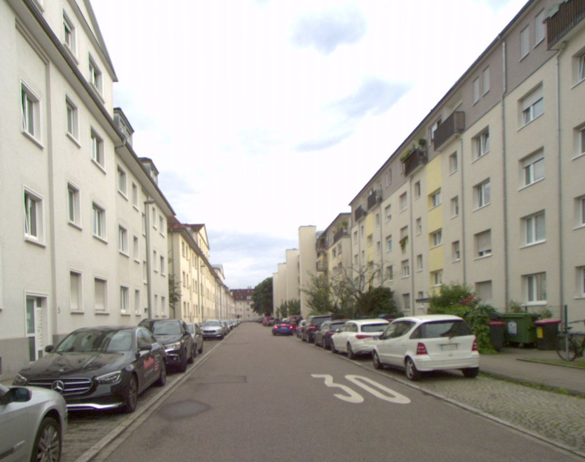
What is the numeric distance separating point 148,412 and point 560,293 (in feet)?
59.4

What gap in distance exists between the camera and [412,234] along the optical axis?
117 ft

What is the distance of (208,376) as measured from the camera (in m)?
12.0

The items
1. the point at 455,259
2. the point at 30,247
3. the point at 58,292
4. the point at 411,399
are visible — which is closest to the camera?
the point at 411,399

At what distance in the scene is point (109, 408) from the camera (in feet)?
19.2

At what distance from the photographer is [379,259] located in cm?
4387

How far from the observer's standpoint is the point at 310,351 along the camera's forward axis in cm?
2073

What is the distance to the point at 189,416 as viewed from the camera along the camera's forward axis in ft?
22.5

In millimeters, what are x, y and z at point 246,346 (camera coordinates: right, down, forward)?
(-2654, 6533, 23768)

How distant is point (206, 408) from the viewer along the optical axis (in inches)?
293

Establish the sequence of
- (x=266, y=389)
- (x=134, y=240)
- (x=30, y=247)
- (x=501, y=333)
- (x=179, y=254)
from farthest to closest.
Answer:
1. (x=179, y=254)
2. (x=134, y=240)
3. (x=501, y=333)
4. (x=30, y=247)
5. (x=266, y=389)

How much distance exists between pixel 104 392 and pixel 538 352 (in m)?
15.4

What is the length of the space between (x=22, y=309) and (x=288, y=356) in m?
10.7

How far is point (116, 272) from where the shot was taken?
1957 cm

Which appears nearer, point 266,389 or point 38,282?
point 266,389

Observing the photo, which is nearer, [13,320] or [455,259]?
[13,320]

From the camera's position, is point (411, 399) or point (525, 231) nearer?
point (411, 399)

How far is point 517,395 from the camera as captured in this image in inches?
352

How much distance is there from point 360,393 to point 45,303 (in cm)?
989

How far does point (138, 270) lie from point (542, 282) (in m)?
20.6

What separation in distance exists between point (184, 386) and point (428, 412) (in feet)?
18.7

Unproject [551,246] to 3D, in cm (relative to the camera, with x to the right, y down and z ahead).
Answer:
(1090, 85, 2000)

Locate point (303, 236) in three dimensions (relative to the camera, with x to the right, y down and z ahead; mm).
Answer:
(1359, 1065, 72527)
